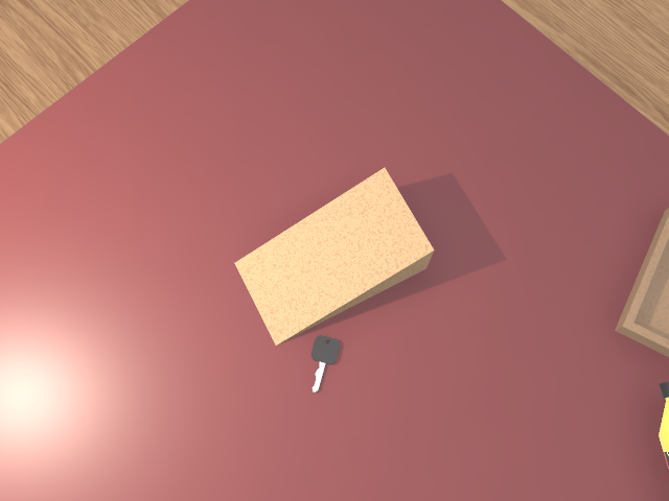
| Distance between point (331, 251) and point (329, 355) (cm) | 9.9 centimeters |
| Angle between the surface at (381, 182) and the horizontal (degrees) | 19 deg |
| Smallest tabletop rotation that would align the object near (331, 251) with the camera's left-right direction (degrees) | 28 deg |
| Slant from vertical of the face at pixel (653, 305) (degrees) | 90 deg |
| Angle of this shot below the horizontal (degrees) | 72 deg |
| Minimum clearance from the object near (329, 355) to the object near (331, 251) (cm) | 1.1 centimeters |
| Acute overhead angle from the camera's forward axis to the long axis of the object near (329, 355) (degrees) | 16 deg |
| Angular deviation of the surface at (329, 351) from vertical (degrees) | 90 deg |
